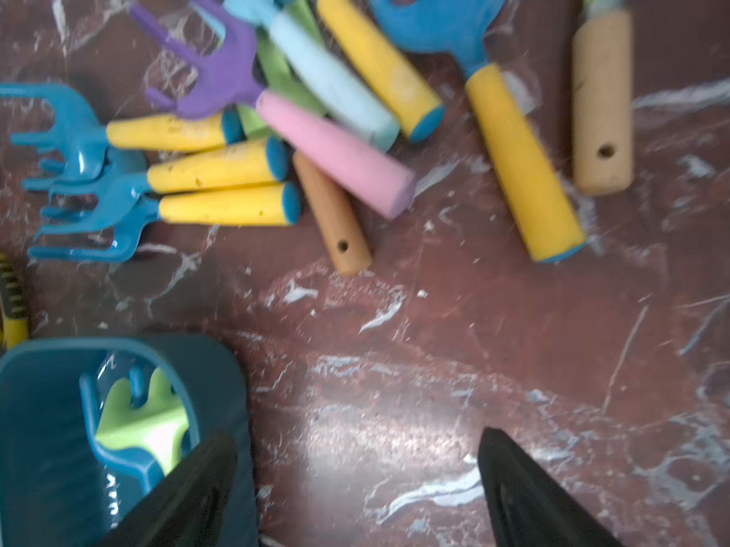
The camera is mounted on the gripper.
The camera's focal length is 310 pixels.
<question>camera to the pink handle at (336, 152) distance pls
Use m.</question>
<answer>0.163m</answer>
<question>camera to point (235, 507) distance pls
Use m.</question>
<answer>0.191m</answer>
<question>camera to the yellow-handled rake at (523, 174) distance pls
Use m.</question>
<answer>0.164m</answer>
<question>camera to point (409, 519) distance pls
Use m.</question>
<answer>0.207m</answer>
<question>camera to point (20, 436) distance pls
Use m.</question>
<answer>0.204m</answer>
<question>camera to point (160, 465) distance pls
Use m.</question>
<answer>0.220m</answer>
